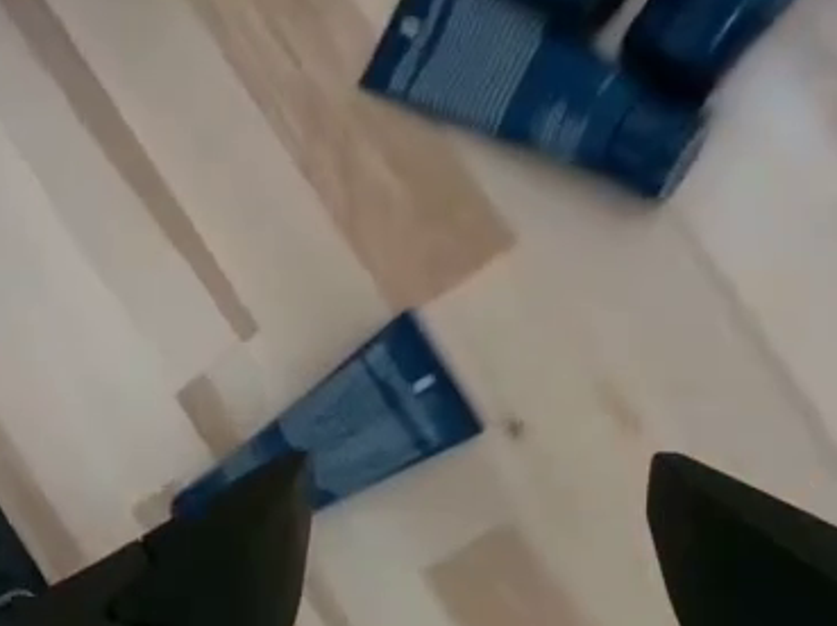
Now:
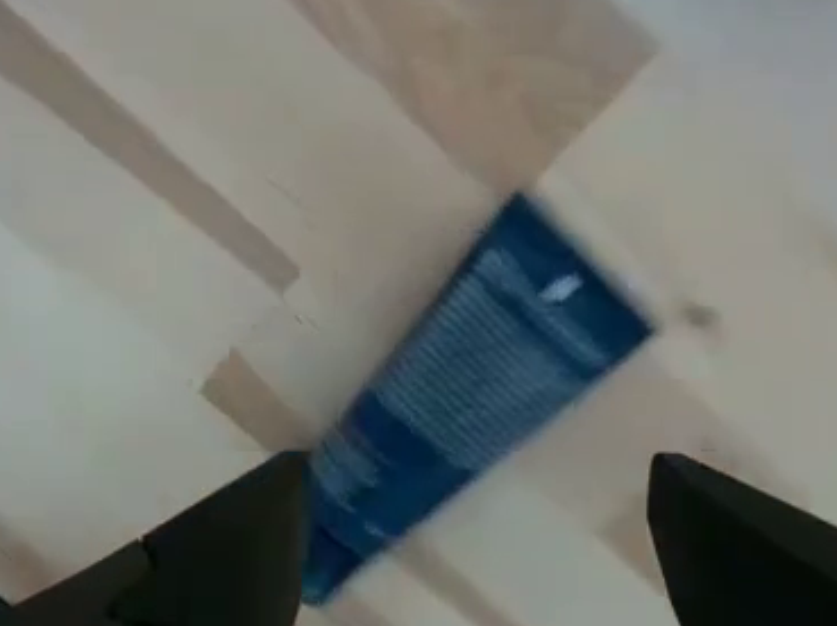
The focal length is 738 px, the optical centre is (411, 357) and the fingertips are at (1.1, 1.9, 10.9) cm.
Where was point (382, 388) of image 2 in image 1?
[286, 421]
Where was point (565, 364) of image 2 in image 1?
[414, 437]
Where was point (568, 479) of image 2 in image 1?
[408, 524]
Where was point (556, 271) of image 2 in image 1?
[421, 370]
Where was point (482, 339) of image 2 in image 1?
[358, 404]
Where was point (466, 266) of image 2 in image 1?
[359, 352]
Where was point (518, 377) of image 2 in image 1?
[378, 438]
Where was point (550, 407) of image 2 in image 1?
[396, 464]
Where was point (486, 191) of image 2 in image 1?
[387, 307]
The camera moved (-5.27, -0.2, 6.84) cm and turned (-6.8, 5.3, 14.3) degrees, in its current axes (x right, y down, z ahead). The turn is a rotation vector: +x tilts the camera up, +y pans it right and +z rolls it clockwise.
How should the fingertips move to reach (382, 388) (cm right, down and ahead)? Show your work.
Match in image 1: (286, 421)
Lens distortion: small
With the camera's turn undone = (286, 421) rotated by (6.8, -5.3, -14.3) degrees = (225, 372)
Shift in x = 225 − 382 = -157 px
Pixels from centre = 225 − 411 = -186 px
Depth = (focal length × move right − pixels from centre × move ahead) ÷ shift = (738 × (-5.27) − (-186) × 6.84) ÷ (-157) = (-3889.26 − (-1272.24)) ÷ (-157) = -2617.02 ÷ (-157) = 16.7 cm
Right of the camera = (x − centre x) × depth ÷ focal length = (382 − 411) × 16.7 ÷ 738 = -0.7 cm
Down from the camera = (y − centre y) × depth ÷ focal length = (388 − 357) × 16.7 ÷ 738 = 0.7 cm
Offset = (right, down, depth) − fingertips = (-0.7, 0.7, 16.7) − (1.1, 1.9, 10.9) = (-1.8, -1.2, 5.8) cm
Between the fingers? no
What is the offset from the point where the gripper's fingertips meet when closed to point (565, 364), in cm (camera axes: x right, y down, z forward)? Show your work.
Match in image 1: (414, 437)
Lens distortion: small
With the camera's turn undone = (414, 437) rotated by (6.8, -5.3, -14.3) degrees = (355, 355)
Shift in x = 355 − 565 = -210 px
Pixels from centre = 355 − 411 = -56 px
Depth = (focal length × move right − pixels from centre × move ahead) ÷ shift = (738 × (-5.27) − (-56) × 6.84) ÷ (-210) = (-3889.26 − (-383.04)) ÷ (-210) = -3506.22 ÷ (-210) = 16.7 cm
Right of the camera = (x − centre x) × depth ÷ focal length = (565 − 411) × 16.7 ÷ 738 = 3.5 cm
Down from the camera = (y − centre y) × depth ÷ focal length = (364 − 357) × 16.7 ÷ 738 = 0.2 cm
Offset = (right, down, depth) − fingertips = (3.5, 0.2, 16.7) − (1.1, 1.9, 10.9) = (2.4, -1.7, 5.8) cm
Between the fingers? no
